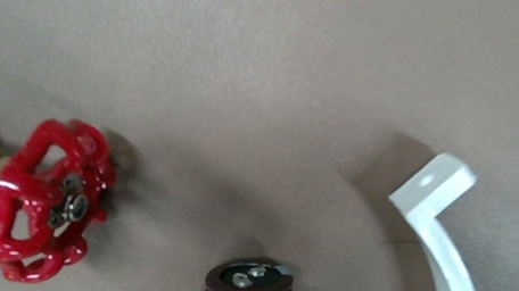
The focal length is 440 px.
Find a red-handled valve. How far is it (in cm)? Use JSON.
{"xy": [57, 197], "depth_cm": 12.4}
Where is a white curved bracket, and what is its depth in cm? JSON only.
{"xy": [446, 177], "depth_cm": 14.4}
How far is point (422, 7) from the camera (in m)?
0.15
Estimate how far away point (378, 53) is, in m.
0.16
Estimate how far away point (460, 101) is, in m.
0.16
